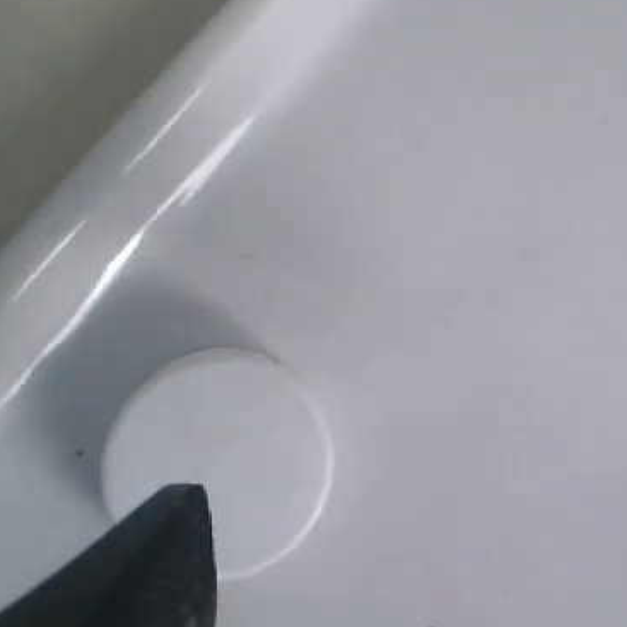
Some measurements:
(1) Where is the bottle cap located at (217, 465) left-right relative to the gripper fingers, and how far?
Solution: 39 mm to the left.
(2) Along the viewing direction, how far away is the bottle cap located at (217, 465)?
Solution: 151 mm.
